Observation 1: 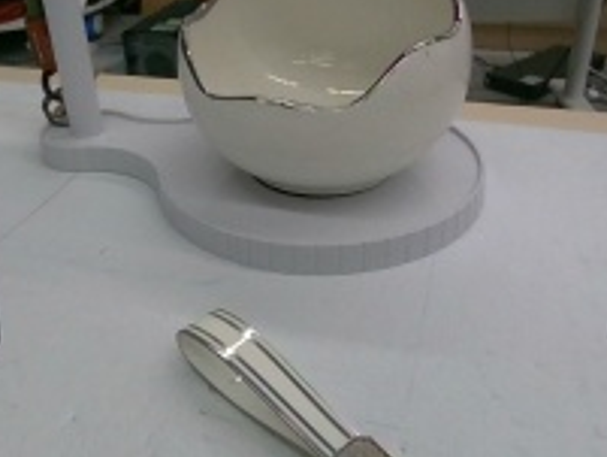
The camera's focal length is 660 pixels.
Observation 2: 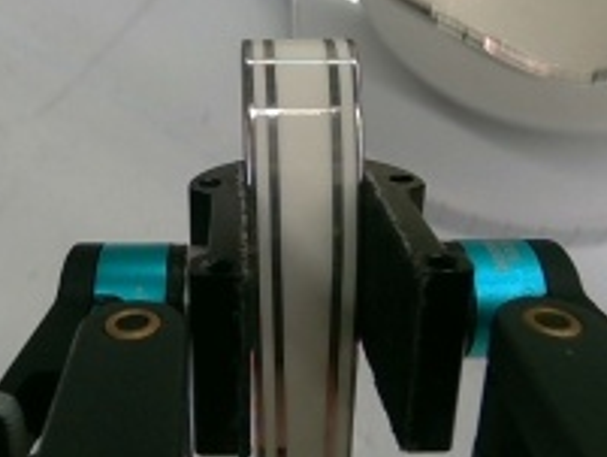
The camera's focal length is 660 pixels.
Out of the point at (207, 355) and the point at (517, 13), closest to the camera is the point at (207, 355).
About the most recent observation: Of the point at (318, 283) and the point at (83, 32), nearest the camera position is the point at (318, 283).
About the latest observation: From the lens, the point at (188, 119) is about 24.1 cm away.
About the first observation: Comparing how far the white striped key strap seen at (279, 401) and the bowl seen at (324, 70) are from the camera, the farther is the bowl.
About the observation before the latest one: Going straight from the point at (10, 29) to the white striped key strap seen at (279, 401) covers 270.3 cm.
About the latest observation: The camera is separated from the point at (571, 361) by 6.6 cm.
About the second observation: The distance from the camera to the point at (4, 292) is 21.6 cm.
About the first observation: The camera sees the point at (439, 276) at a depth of 28.4 cm.
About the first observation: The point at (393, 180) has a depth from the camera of 32.8 cm.
